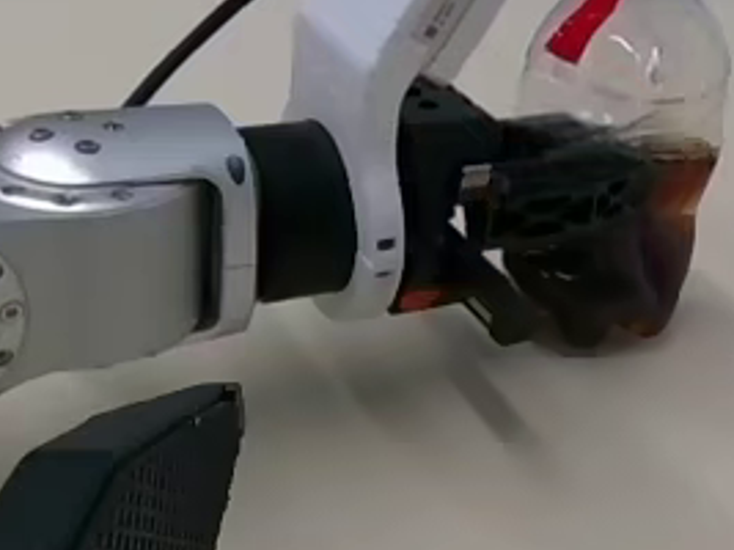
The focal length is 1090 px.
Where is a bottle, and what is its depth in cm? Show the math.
Pixel: (628, 59)
Opposite edges: (521, 101), (720, 125)
Size in the image = sqrt((720 - 521)^2 + (125 - 101)^2) = 200 px
Real size ≈ 6.2 cm
Depth = focal length * real size / size in the image = 1090 * 6.2 / 200 = 33.8 cm
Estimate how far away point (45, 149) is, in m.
0.236
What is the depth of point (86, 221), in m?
0.231
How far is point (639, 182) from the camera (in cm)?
32.7
